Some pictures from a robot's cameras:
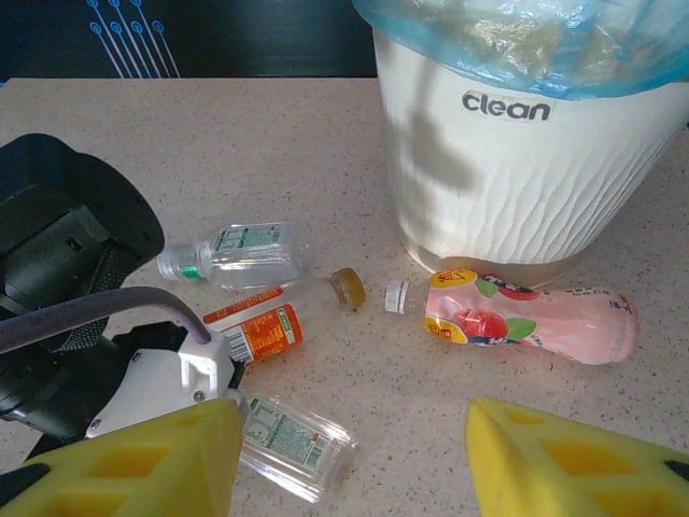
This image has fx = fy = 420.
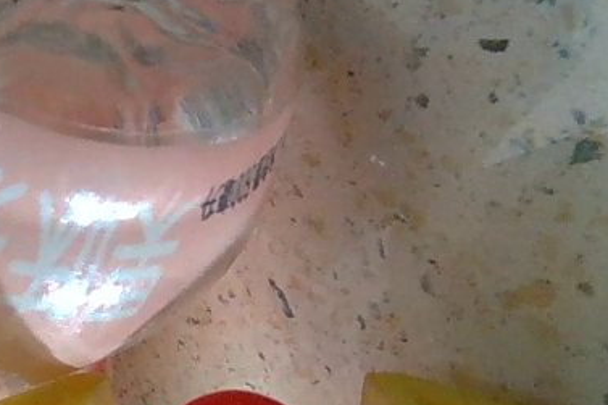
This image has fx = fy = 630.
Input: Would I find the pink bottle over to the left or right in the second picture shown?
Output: left
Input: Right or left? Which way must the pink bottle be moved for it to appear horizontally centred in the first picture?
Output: left
